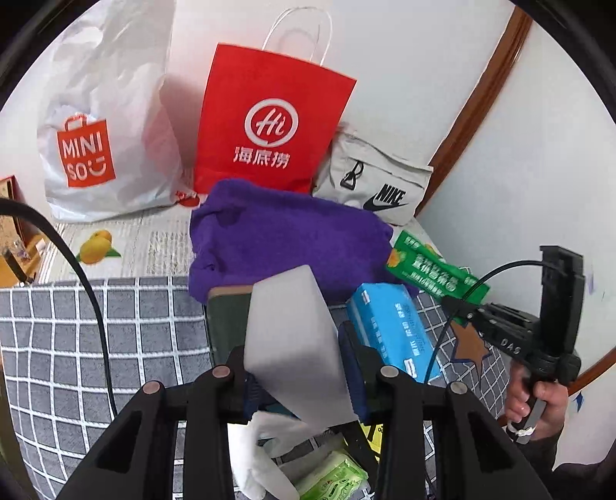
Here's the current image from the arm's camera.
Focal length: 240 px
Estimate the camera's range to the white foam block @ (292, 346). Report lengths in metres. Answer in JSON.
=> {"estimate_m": 0.074}
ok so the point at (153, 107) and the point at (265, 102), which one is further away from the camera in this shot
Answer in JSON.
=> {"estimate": "point at (265, 102)"}
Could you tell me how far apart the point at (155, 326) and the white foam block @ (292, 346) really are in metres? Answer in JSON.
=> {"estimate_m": 0.223}
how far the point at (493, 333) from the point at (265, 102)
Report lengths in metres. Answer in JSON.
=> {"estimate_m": 0.404}
